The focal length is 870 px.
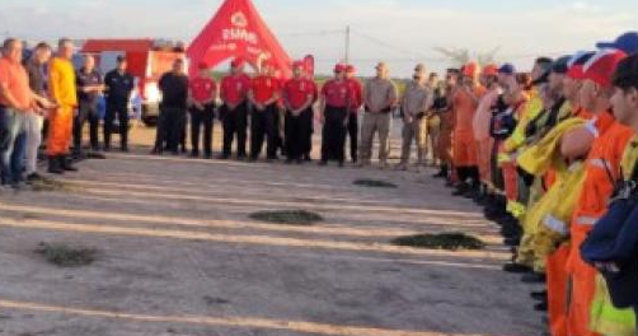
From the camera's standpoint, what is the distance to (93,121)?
15.5 metres

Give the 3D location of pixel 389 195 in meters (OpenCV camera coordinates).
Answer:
(1.01, 0.40, 12.62)

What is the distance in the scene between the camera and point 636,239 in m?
2.40

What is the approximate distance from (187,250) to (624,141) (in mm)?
4825

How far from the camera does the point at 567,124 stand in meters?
4.70

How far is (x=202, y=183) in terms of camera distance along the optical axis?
1280 cm

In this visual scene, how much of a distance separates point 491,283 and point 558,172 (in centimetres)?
262

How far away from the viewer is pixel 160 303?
596cm

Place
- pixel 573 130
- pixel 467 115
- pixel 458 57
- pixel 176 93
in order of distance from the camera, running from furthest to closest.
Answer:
1. pixel 458 57
2. pixel 176 93
3. pixel 467 115
4. pixel 573 130

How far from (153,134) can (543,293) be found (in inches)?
638

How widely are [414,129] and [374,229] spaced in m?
7.15

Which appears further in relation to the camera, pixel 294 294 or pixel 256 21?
pixel 256 21

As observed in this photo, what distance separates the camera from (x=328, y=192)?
41.1 feet

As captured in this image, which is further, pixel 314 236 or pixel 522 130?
pixel 314 236

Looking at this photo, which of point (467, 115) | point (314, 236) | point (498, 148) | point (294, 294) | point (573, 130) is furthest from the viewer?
point (467, 115)

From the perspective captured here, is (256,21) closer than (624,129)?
No

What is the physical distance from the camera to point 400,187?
44.8 feet

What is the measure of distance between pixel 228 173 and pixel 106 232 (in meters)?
5.96

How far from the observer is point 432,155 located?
17.8 m

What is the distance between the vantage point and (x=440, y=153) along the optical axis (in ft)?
51.3

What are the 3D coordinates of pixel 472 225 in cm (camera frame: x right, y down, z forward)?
(178, 68, 1027)

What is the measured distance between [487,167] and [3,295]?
7.52 metres

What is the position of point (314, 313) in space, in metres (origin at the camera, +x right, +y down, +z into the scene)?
(-0.03, 1.00, 5.99)
